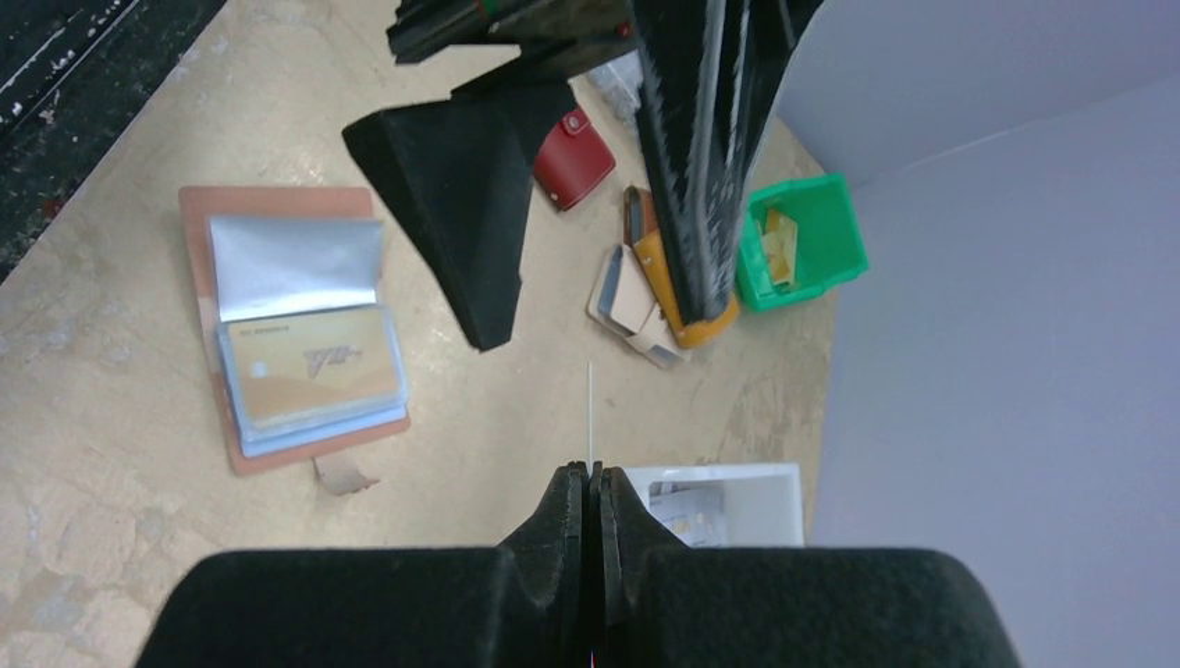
Rotating the image by a half turn, which half holds the gold card at pixel 313,361, left or right?
=> right
Would a robot be mistaken if it reported that the gold card at pixel 313,361 appears right of the red pouch in the camera image?
=> yes
With y growing downward, would a filter keeping objects whose y is greater than the y of the gold card at pixel 313,361 keep the red pouch?
=> no
